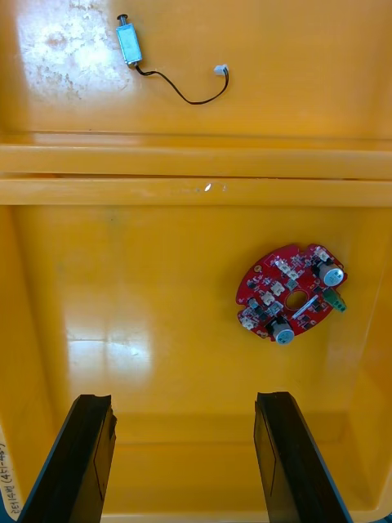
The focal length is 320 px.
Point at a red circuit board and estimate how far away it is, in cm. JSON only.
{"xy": [271, 282], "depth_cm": 25.4}
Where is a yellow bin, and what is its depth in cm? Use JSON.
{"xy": [126, 237], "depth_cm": 25.2}
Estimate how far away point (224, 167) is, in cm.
17.3
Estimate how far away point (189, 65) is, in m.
0.210
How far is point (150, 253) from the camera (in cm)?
25.8
